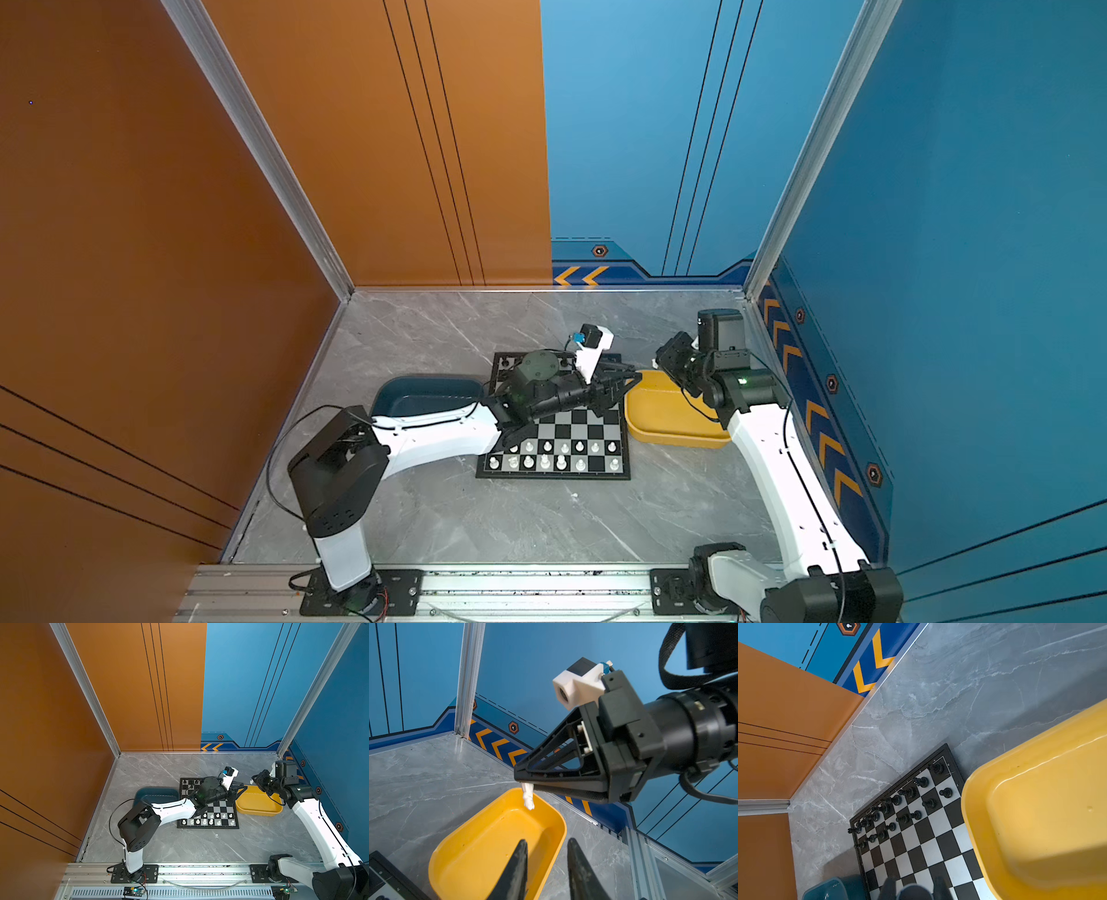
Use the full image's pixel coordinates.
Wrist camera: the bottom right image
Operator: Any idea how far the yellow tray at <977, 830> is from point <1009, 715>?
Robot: 16.4 centimetres
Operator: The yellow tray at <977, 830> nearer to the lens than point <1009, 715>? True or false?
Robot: true
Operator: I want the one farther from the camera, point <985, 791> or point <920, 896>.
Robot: point <985, 791>
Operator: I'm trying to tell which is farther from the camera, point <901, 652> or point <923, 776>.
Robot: point <901, 652>
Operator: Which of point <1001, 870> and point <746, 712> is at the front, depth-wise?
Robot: point <1001, 870>
